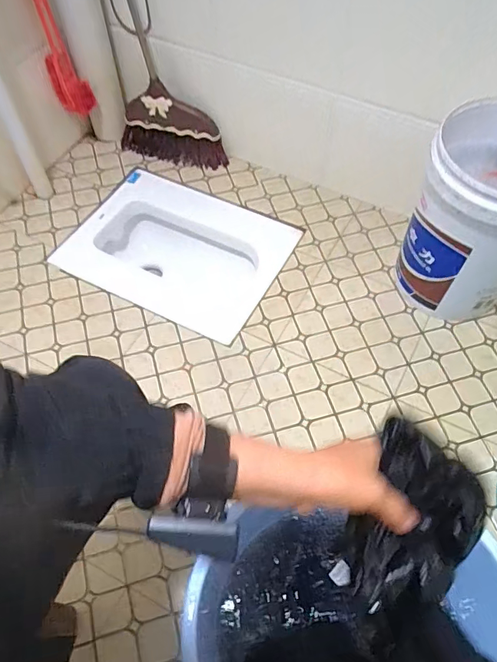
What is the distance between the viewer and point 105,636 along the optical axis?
2.361 feet

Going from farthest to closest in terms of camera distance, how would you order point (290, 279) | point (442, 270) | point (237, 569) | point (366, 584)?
point (290, 279)
point (442, 270)
point (237, 569)
point (366, 584)

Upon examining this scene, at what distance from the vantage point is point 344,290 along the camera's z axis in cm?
117.2

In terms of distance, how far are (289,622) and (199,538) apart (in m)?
0.341

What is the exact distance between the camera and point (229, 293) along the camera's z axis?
140.1cm

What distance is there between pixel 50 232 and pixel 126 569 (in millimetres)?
928

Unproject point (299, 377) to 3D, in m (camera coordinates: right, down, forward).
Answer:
(0.120, 0.114, 1.036)

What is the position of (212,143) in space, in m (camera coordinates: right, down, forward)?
(-0.106, -0.546, 1.430)

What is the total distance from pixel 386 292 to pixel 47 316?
0.856 metres

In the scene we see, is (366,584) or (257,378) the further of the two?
(257,378)

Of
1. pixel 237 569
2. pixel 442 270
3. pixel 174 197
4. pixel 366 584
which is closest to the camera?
pixel 366 584

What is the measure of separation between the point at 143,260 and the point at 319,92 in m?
0.681

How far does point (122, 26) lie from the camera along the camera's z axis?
4.454ft

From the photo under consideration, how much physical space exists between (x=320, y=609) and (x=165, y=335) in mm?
708

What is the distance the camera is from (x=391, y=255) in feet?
4.007

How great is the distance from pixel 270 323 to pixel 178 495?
2.700 feet

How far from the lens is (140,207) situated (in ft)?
4.584

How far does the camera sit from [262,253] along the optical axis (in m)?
1.348

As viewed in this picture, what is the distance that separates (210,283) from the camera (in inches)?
56.04

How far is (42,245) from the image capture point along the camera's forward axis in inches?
49.39

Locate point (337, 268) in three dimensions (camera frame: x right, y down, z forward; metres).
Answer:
(0.237, -0.156, 1.213)

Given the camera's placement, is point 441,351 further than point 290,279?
No

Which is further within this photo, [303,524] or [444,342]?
[444,342]
